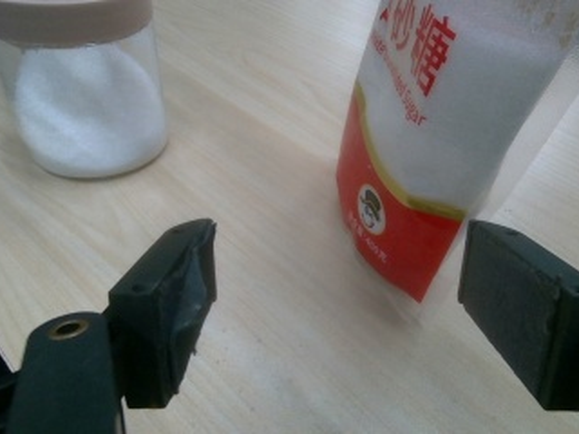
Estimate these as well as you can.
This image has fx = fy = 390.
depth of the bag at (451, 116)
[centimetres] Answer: approx. 12.3 cm
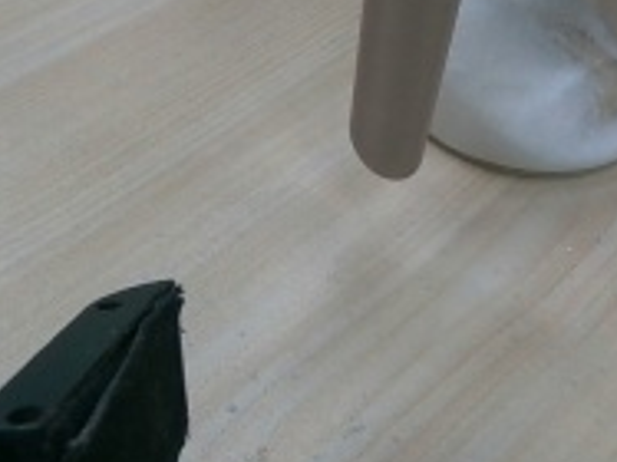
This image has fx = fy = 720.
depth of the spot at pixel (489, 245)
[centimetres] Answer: approx. 16.4 cm
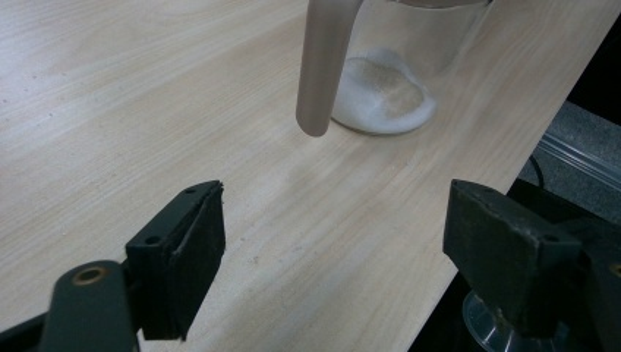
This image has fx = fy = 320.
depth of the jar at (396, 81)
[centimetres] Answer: approx. 21.1 cm
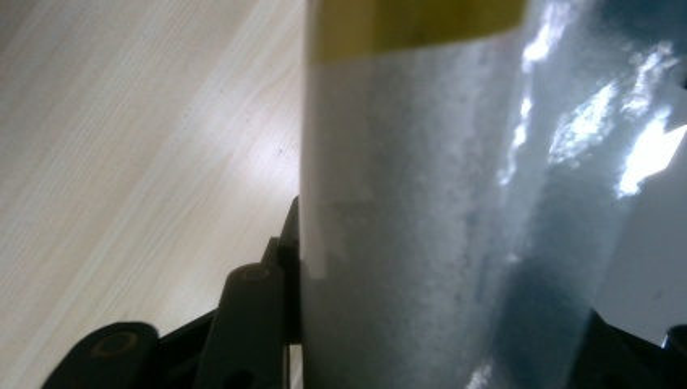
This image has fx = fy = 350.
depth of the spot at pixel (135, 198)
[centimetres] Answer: approx. 21.7 cm
